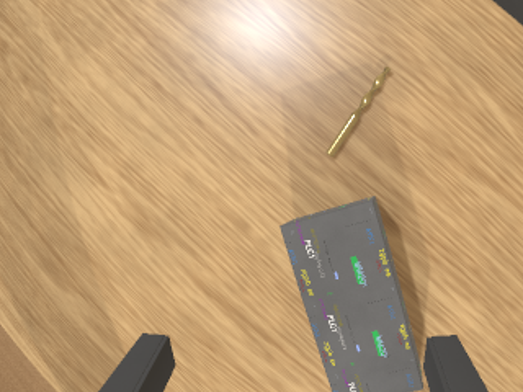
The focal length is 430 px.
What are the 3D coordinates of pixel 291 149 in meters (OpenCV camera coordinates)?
(0.024, -0.038, 0.352)

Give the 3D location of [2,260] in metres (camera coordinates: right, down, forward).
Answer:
(-0.319, 0.073, 0.464)

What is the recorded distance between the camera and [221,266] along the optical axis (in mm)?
377

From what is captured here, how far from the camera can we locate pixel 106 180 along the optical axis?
407 mm

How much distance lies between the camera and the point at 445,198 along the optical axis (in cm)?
31.8

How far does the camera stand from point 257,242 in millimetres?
366

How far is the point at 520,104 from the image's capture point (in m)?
0.296

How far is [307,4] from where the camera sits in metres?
0.342

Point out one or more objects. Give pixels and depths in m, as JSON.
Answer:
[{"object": "box", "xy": [354, 303], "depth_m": 0.295}]

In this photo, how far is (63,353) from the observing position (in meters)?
0.444

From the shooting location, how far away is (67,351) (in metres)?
0.441
